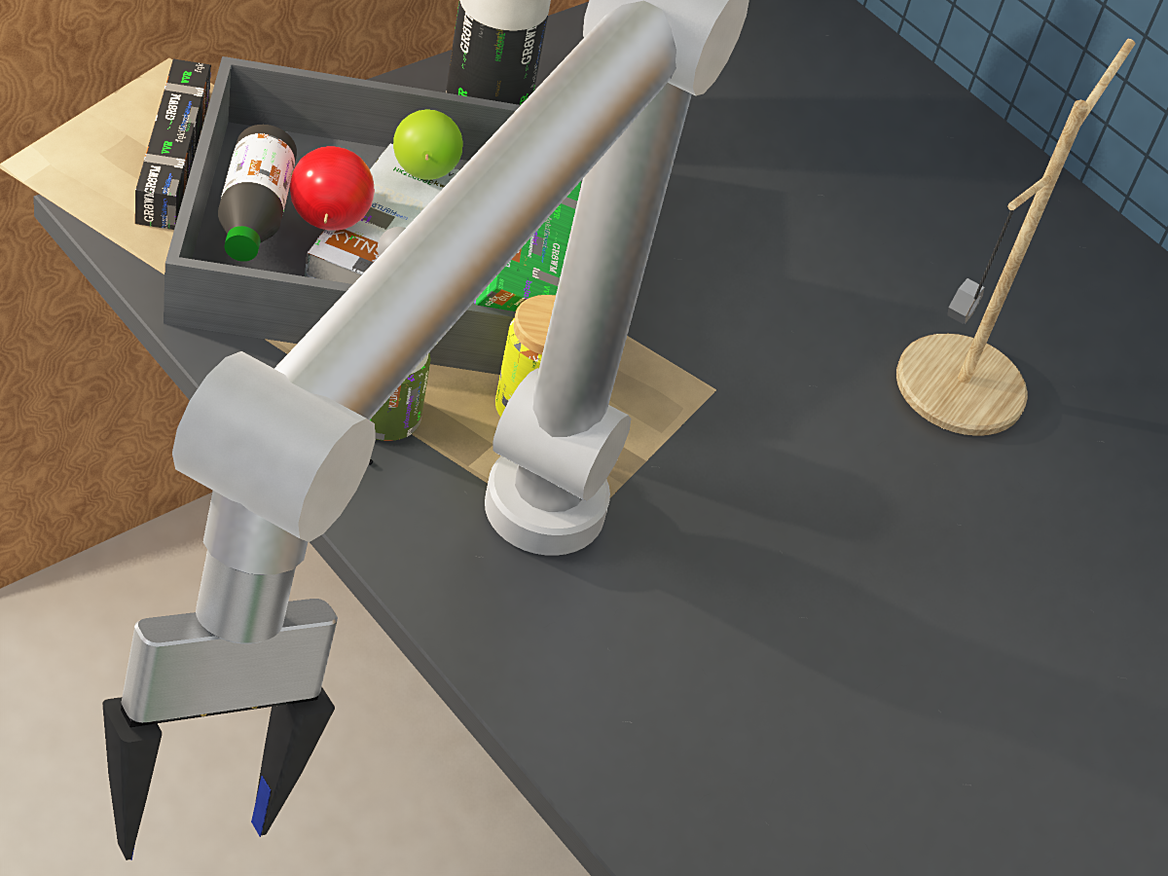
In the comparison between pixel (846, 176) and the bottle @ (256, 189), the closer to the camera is the bottle @ (256, 189).
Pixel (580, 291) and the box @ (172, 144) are 0.58 m apart.
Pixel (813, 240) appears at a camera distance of 2.12 m.
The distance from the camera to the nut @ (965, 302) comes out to 1.80 m.
